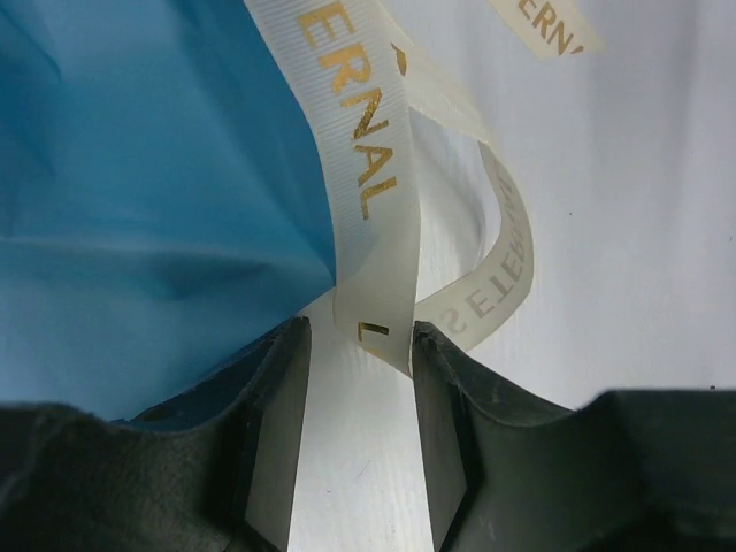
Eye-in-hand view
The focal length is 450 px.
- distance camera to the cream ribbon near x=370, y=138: 0.111 metres
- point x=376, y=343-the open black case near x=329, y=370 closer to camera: not in view
